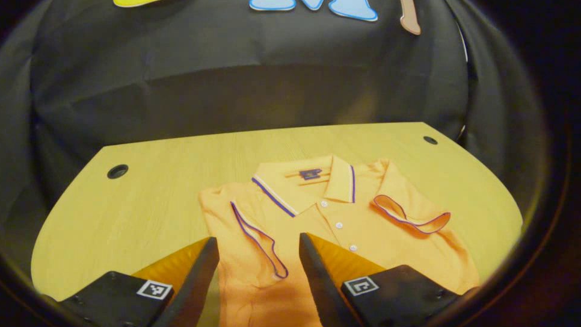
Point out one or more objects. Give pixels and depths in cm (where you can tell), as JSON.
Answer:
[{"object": "wooden table", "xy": [142, 214], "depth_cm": 24.1}, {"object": "orange polo shirt", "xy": [346, 244]}]

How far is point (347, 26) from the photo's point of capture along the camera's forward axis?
1.276 feet

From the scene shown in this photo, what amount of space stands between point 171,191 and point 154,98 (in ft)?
1.03

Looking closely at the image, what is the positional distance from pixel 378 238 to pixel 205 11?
64.4 centimetres

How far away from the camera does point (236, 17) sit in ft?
1.09

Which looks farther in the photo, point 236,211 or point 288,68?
point 288,68

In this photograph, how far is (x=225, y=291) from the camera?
16.3cm

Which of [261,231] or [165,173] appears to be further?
[165,173]

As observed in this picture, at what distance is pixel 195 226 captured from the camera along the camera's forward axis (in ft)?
0.81

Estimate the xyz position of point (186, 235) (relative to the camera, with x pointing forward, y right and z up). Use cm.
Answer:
(22.9, -14.4, -12.1)

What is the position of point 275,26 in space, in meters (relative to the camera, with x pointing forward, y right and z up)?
(0.365, -0.019, 0.384)

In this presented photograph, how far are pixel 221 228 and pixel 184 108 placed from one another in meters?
0.39

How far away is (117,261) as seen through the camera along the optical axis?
15.5 centimetres

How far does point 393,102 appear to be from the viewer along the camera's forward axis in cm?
59.9

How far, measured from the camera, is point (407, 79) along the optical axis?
55.0 centimetres

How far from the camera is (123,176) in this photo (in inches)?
12.15

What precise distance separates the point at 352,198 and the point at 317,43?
0.43 m
